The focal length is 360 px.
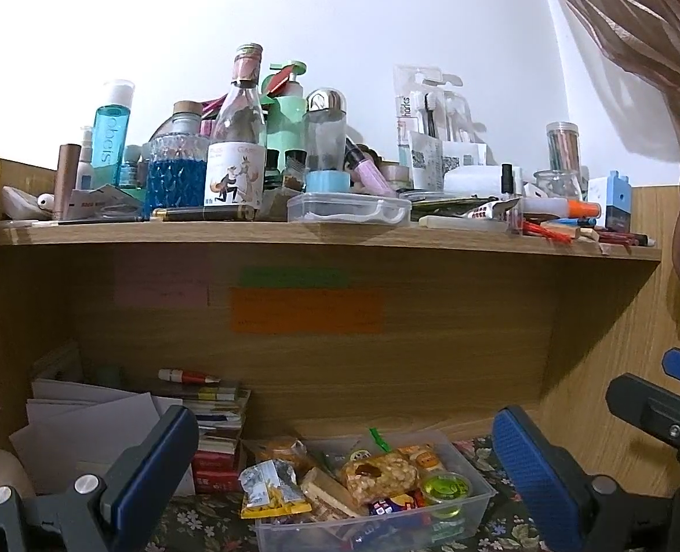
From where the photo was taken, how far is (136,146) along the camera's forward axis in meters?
0.383

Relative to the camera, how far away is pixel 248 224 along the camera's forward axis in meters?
0.243

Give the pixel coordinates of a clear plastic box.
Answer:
(476,504)

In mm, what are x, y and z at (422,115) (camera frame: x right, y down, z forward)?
(104, -209, 420)

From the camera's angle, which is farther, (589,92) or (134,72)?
(589,92)

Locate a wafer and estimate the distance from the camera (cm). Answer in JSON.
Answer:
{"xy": [331, 498], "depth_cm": 29.4}

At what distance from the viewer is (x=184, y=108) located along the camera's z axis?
28.1cm

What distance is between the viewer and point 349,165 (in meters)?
0.376

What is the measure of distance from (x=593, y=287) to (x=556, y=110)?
325 mm

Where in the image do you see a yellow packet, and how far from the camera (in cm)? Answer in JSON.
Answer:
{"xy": [272, 489], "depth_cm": 28.4}

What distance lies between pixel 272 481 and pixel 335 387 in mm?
213

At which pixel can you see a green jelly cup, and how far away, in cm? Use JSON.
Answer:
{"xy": [443, 489], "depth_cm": 31.7}

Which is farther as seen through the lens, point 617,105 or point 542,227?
point 617,105

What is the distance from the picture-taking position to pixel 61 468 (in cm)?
27.1

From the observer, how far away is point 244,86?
279mm

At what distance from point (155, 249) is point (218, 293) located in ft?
0.352

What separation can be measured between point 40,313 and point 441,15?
735 mm

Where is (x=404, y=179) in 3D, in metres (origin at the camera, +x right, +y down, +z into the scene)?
(0.075, -0.114, 0.404)

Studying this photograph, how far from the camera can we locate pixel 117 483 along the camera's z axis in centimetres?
5.6

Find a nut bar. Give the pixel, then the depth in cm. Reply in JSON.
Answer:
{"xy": [380, 473], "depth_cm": 33.2}

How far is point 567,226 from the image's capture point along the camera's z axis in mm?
291

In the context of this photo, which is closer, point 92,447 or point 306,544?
point 306,544
